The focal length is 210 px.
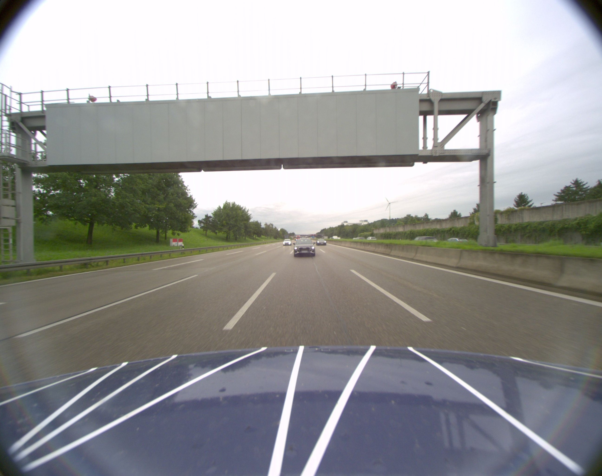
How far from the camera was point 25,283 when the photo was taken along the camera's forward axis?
30.6ft

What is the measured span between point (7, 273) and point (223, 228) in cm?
5742

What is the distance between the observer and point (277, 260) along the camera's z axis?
16.3m

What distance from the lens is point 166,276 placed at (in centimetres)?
1040

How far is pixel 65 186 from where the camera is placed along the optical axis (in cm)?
2244

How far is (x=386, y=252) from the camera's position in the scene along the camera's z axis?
17.0 m

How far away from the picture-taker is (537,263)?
240 inches

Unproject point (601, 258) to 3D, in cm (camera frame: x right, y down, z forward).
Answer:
(732, 45, 517)

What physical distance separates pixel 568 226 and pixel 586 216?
185 centimetres

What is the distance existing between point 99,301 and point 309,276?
7.01 meters

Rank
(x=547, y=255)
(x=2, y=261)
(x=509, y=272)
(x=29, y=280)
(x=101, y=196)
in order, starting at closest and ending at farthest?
(x=547, y=255)
(x=509, y=272)
(x=29, y=280)
(x=2, y=261)
(x=101, y=196)

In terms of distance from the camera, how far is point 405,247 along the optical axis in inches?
550

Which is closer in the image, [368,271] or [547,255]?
[547,255]

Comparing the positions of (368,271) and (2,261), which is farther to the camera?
(2,261)

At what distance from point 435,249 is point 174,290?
39.8ft

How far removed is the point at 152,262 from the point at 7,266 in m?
6.93

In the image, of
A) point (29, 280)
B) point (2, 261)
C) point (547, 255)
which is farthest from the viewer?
point (2, 261)

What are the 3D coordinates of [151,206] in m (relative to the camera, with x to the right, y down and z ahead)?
(-20.83, -4.74, 29.22)

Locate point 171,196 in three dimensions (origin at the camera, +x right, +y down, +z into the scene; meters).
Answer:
(-19.46, -6.57, 31.63)

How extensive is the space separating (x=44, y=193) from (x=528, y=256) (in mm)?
36730

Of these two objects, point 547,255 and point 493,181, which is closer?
point 547,255

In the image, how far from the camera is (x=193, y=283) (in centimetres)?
843

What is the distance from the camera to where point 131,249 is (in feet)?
78.6
